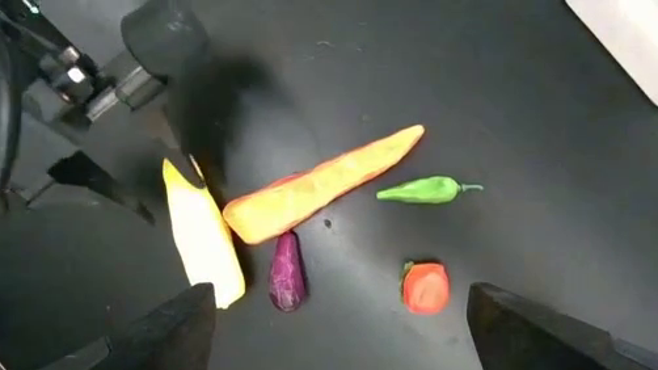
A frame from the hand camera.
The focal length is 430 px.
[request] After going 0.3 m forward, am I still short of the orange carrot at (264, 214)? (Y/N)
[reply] N
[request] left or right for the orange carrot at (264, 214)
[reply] left
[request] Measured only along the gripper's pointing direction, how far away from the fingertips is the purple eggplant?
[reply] 0.176 m
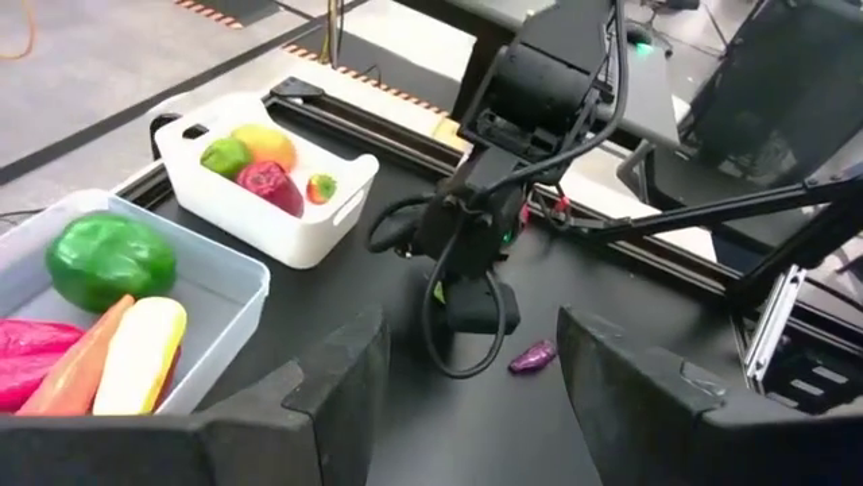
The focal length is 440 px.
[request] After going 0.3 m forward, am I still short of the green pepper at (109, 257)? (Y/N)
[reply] N
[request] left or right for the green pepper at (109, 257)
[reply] left
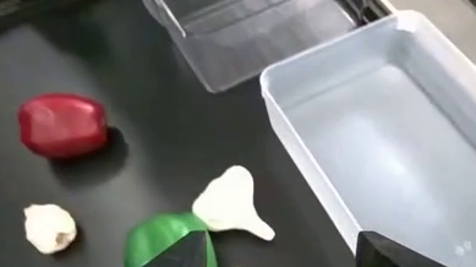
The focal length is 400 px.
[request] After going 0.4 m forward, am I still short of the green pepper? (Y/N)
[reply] N
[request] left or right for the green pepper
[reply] left
